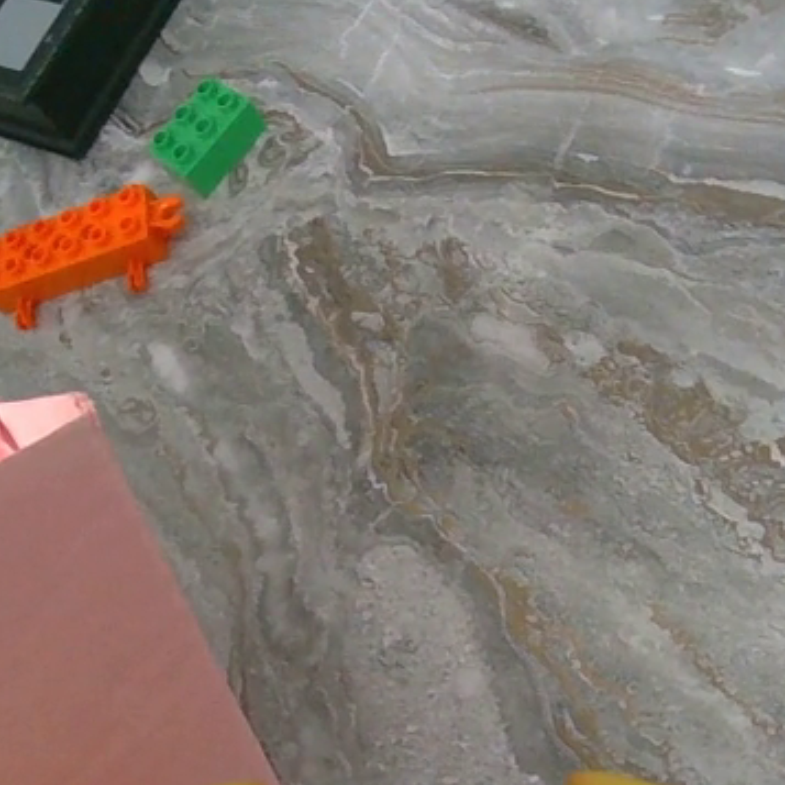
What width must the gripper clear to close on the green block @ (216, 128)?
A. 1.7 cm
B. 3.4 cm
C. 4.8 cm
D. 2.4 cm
C
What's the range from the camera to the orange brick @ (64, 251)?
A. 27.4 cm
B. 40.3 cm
B
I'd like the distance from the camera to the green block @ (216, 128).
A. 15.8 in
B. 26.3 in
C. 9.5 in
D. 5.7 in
A
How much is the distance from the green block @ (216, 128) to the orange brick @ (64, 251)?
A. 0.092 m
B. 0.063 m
A
